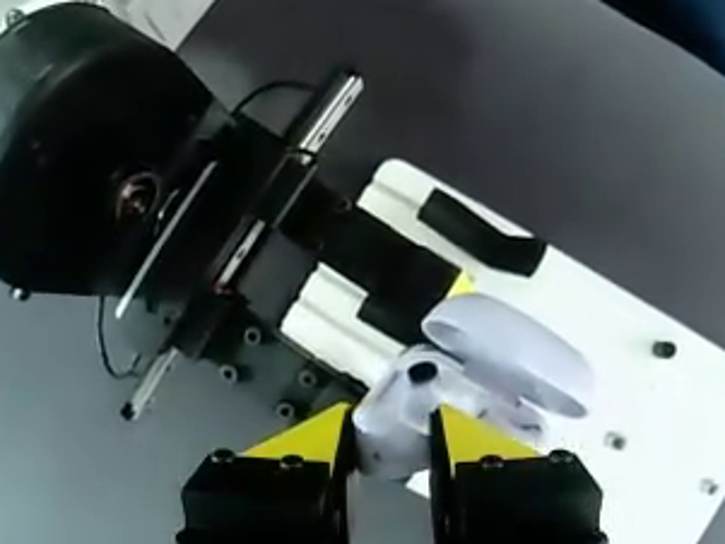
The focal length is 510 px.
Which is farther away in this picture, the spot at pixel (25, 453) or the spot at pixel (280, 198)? spot at pixel (25, 453)
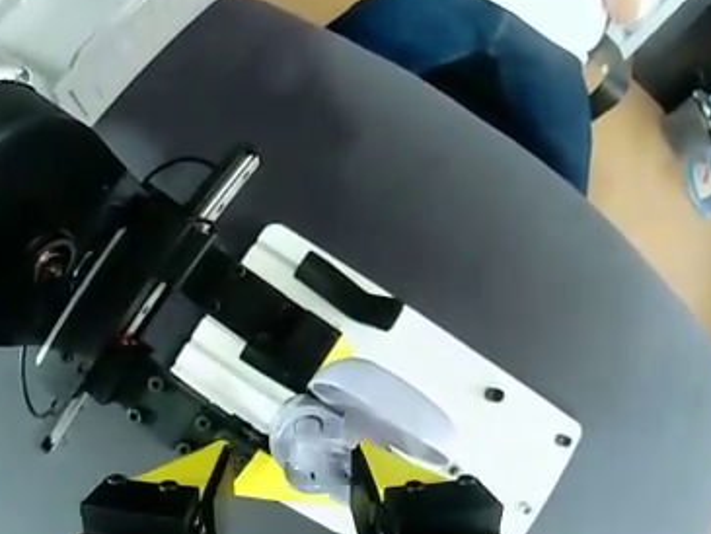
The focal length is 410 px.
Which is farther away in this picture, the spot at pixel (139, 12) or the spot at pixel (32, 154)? spot at pixel (139, 12)
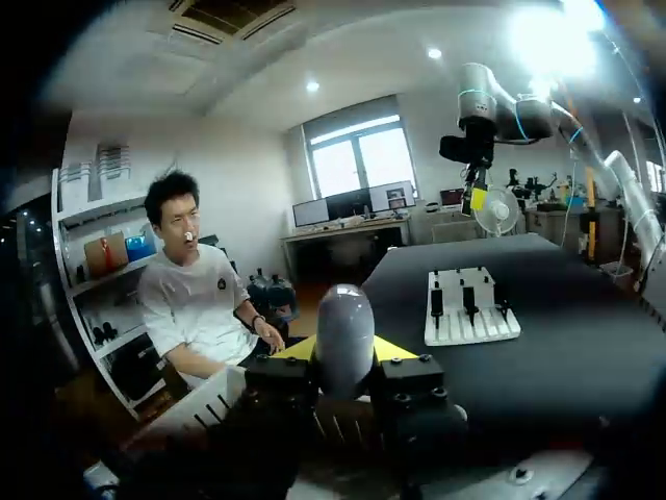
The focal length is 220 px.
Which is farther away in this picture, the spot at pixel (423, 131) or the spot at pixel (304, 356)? spot at pixel (423, 131)
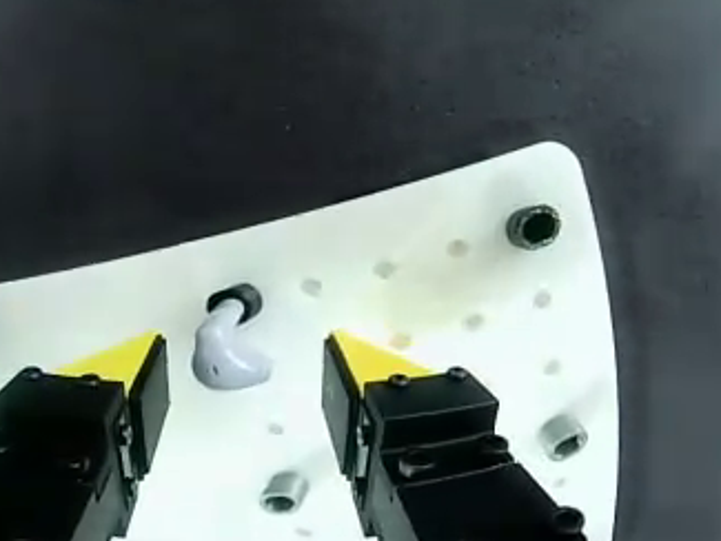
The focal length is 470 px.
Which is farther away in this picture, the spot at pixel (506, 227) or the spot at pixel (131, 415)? spot at pixel (506, 227)
